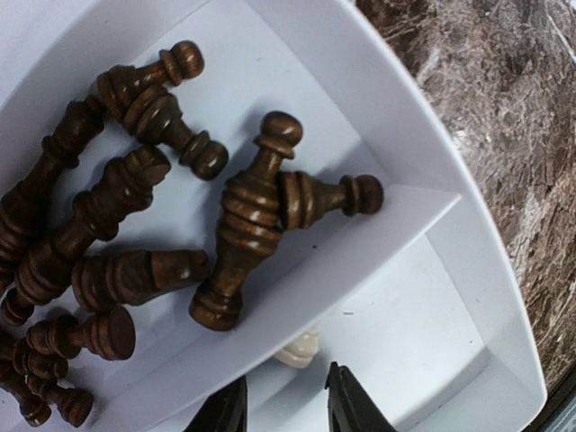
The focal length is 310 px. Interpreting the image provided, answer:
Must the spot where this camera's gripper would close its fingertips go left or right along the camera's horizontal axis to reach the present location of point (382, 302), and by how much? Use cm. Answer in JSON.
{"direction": "right", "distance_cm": 3.1}

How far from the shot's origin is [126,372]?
0.300 ft

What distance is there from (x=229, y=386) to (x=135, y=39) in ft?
0.320

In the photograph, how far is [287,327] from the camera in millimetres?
66

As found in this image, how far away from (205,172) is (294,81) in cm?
3.6

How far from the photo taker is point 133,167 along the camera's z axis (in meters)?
0.069

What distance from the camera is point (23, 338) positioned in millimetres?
80

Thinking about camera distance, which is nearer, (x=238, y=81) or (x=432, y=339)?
(x=238, y=81)

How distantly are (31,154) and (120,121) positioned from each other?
0.033 m

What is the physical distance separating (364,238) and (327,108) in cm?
3.8

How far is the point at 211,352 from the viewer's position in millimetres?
79

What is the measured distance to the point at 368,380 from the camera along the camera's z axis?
0.332 ft

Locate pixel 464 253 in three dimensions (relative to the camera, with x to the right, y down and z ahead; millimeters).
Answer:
(51, 10, 75)

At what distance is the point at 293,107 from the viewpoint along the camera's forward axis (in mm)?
82

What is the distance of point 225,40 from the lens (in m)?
0.076

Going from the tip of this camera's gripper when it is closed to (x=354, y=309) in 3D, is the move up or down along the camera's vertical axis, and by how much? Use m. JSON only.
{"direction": "up", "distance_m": 0.024}

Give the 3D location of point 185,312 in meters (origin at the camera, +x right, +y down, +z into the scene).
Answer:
(-0.029, 0.029, 0.089)

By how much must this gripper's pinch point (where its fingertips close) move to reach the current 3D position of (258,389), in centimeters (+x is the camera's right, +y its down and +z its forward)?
(-1.0, 0.7, 0.5)

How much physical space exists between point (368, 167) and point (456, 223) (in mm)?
31

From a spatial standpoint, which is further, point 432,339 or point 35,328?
point 432,339

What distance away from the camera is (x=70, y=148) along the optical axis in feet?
0.223

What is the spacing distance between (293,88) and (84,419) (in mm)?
139

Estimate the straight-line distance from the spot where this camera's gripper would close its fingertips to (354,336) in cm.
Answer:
2.7

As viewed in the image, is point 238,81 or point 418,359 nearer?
point 238,81

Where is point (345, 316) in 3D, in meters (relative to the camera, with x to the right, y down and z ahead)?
(0.021, 0.032, 0.095)
